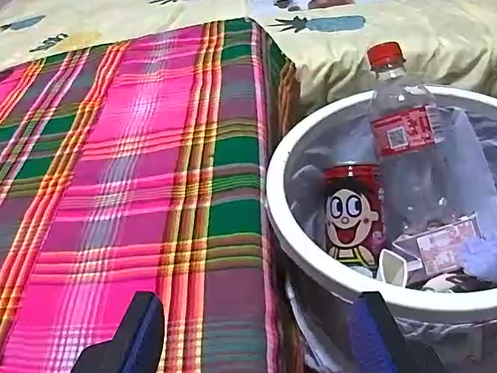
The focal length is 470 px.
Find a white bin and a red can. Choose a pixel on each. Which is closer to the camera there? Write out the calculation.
White bin: at (483, 334), depth ≈ 23.3 cm
Red can: at (353, 201), depth ≈ 35.8 cm
Comparison: 23.3 < 35.8
Closer: white bin
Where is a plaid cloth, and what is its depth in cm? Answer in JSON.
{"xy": [102, 174], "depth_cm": 37.5}
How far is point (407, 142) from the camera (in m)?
0.347
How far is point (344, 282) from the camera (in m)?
0.248
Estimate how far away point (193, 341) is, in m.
0.240
